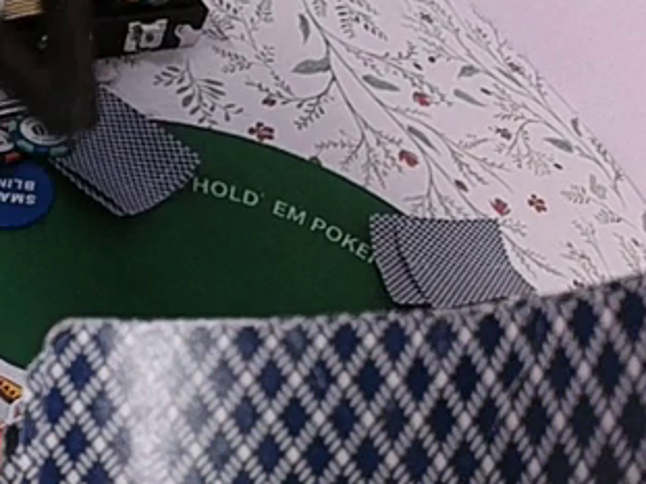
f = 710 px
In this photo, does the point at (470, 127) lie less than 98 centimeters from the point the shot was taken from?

yes

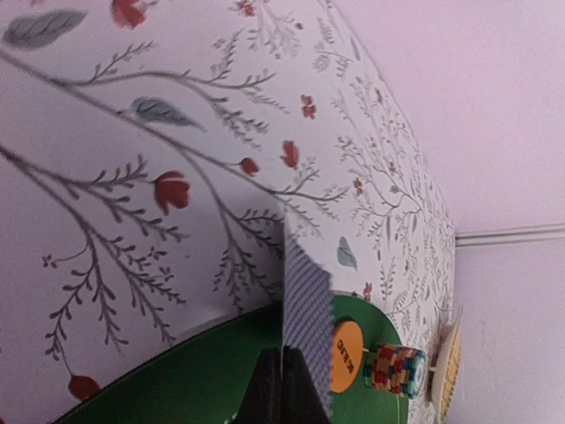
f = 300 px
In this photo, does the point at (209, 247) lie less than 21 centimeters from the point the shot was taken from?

yes

